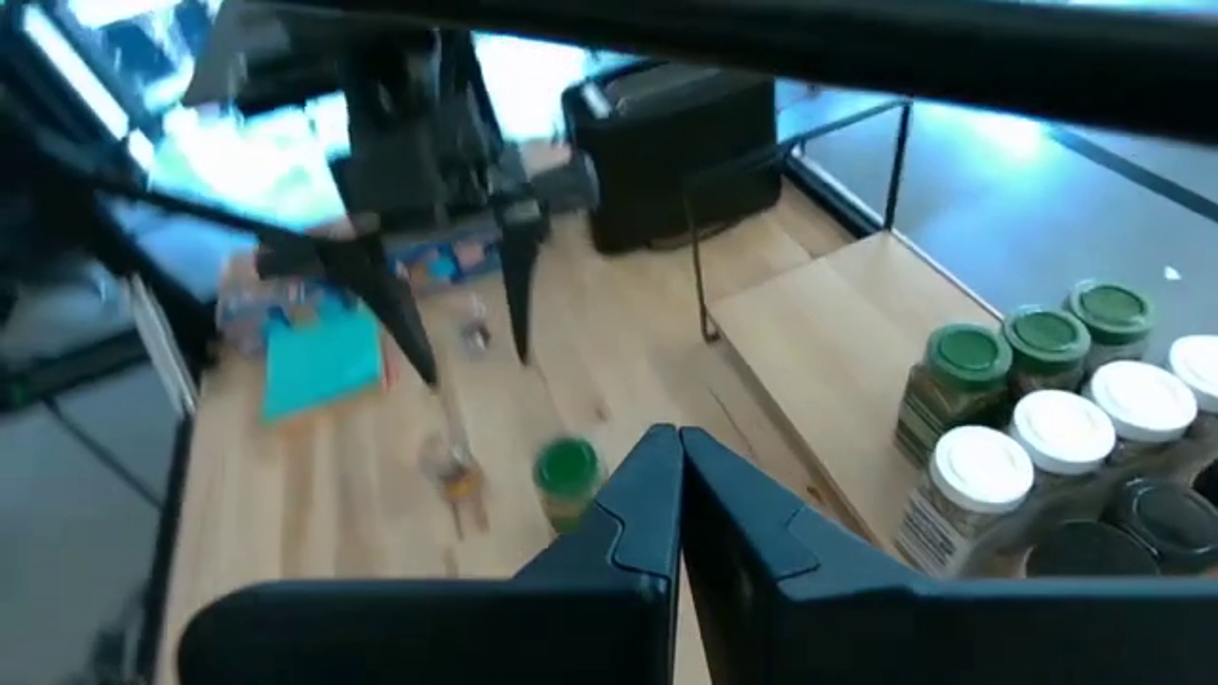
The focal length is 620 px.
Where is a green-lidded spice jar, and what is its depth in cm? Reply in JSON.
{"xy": [1114, 311], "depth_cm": 35.8}
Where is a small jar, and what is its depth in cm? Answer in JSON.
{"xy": [1144, 398], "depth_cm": 31.7}
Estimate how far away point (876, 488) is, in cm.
42.4
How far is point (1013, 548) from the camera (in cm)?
35.3
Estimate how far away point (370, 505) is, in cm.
54.1
